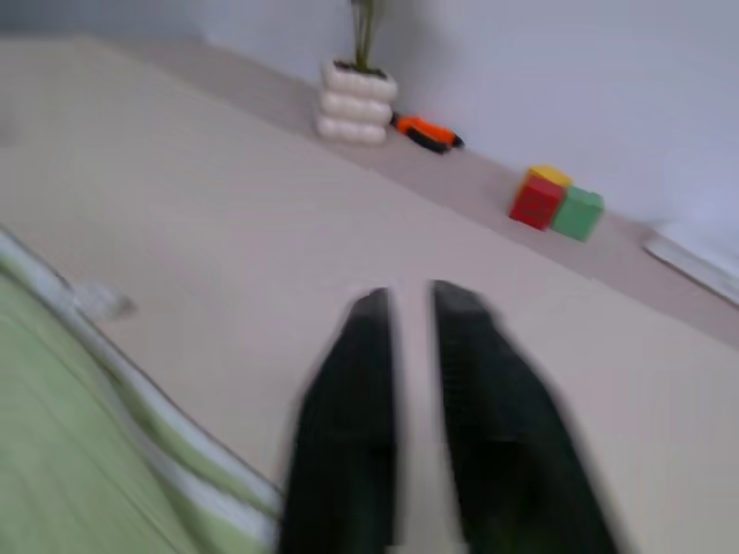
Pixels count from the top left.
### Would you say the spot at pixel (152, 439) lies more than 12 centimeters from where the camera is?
yes

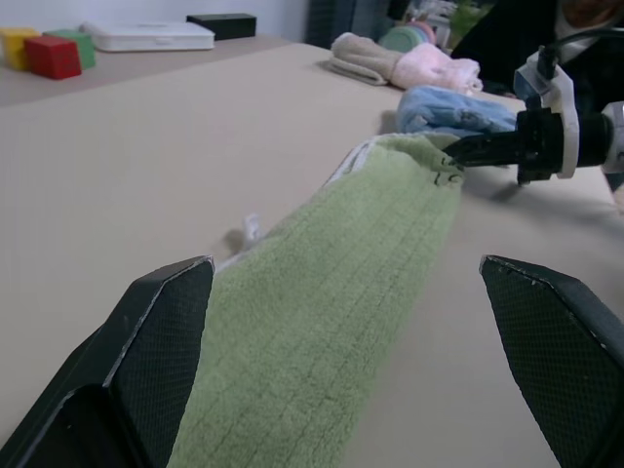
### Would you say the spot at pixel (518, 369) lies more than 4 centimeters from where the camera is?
yes

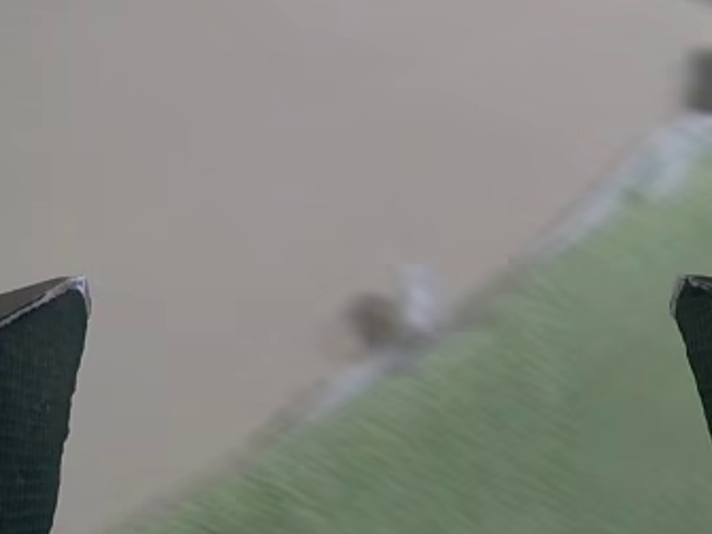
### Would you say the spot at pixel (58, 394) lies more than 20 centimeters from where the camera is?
no

